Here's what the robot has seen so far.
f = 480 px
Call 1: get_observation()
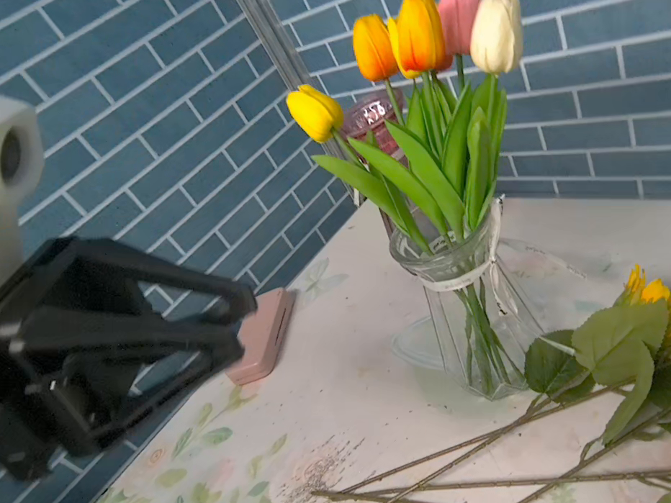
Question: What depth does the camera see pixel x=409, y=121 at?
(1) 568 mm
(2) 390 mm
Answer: 2

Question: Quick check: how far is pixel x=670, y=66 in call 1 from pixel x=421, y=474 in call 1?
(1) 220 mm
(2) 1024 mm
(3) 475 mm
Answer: 3

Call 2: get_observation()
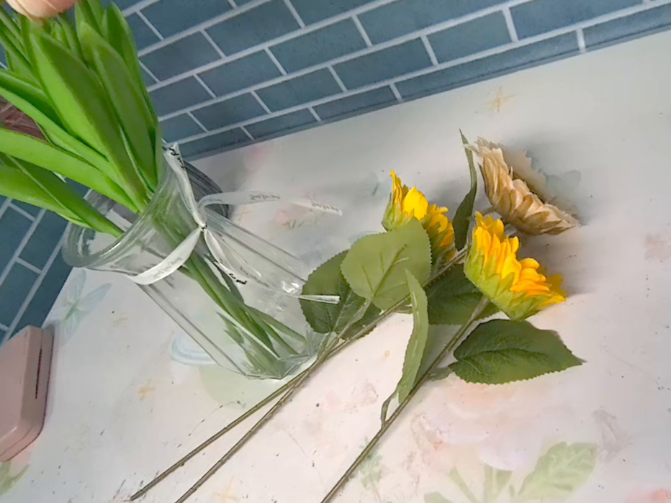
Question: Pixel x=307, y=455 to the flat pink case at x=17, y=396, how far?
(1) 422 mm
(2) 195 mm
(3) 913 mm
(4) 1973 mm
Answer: 1

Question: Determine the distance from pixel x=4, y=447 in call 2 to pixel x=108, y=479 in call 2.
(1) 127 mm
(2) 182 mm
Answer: 2

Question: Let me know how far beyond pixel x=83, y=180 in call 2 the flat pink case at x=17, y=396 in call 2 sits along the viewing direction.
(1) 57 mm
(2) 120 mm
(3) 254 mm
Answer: 3

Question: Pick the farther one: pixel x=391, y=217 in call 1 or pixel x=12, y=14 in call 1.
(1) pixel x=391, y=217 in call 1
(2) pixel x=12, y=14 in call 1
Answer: 2

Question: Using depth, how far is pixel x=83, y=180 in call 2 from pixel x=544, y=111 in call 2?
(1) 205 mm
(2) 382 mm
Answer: 2

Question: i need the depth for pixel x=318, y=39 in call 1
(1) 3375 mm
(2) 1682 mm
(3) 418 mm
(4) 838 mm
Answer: 4

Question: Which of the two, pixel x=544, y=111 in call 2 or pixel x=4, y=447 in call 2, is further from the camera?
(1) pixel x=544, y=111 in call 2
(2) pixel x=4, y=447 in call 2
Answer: 2

